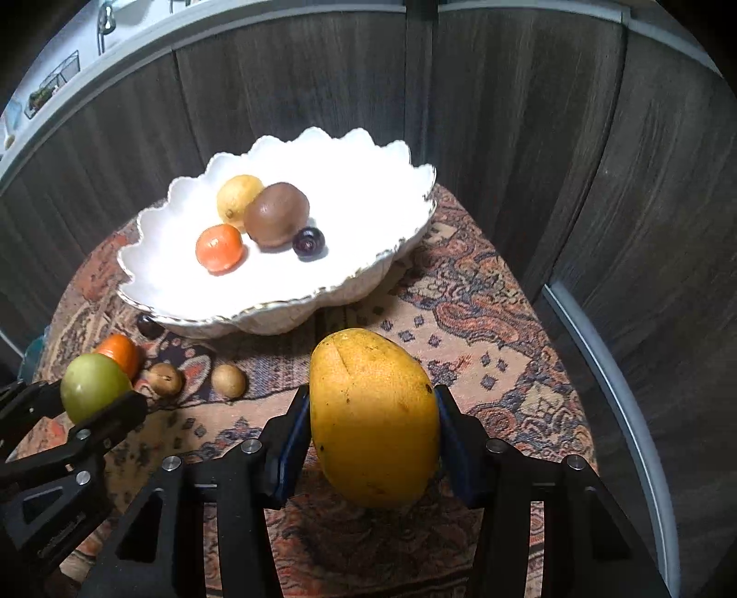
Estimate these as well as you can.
Q1. If you measured straight from the surface at column 216, row 141 to the yellow mango at column 374, row 421 with a ruler, what would you get?
A1. 54 cm.

Q2. If you measured straight from the surface at column 579, row 215 to the white scalloped bowl at column 368, row 193 with a ruler, what would you get?
A2. 22 cm.

Q3. If you measured straight from the surface at column 150, row 249 to the surface at column 583, row 134 with a ruler, what would you get?
A3. 43 cm.

Q4. If you measured straight from the surface at column 190, row 238 to the surface at column 176, row 323 with a ruler, what would you get?
A4. 17 cm.

Q5. How far from the camera would you say the white scalloped bowl at column 368, row 193 is?
A5. 27 cm.

Q6. Is the camera more than 15 cm away from the yellow mango at column 374, row 421? Return a boolean.
A6. False

